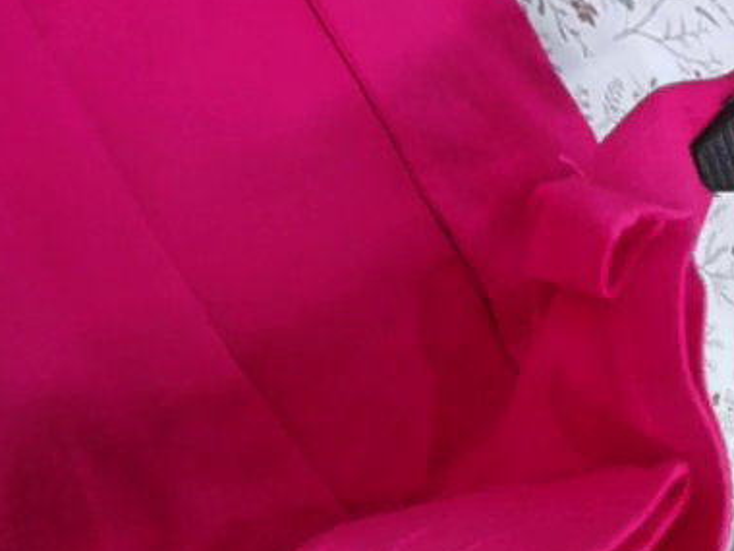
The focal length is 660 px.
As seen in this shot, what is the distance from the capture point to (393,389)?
192mm

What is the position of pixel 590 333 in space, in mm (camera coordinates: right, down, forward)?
(48, 12, 137)

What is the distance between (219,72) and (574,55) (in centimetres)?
17.2

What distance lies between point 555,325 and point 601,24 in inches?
8.36

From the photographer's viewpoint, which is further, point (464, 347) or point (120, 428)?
point (464, 347)

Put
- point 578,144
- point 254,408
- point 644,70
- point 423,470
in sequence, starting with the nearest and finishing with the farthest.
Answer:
point 254,408
point 423,470
point 578,144
point 644,70

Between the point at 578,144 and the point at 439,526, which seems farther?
the point at 578,144

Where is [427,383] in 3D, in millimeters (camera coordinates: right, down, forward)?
(19, 33, 198)

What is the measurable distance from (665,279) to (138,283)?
0.399 feet

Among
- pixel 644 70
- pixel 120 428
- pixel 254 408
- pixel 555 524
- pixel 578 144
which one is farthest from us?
pixel 644 70

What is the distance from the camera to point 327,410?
181mm

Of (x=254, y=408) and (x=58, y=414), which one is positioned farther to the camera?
(x=254, y=408)

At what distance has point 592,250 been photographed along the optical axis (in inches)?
5.12

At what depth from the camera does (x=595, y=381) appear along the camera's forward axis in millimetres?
133

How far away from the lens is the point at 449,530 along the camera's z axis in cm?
10.4

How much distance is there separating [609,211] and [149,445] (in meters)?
0.12

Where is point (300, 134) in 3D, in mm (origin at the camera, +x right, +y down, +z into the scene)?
(-19, -42, 190)

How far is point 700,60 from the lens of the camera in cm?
34.9

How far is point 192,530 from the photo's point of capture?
0.492 feet

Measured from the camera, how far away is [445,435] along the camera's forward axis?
0.643 ft

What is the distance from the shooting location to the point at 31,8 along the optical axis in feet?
0.50

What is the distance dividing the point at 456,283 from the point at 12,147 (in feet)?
0.45

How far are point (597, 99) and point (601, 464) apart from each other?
7.81 inches
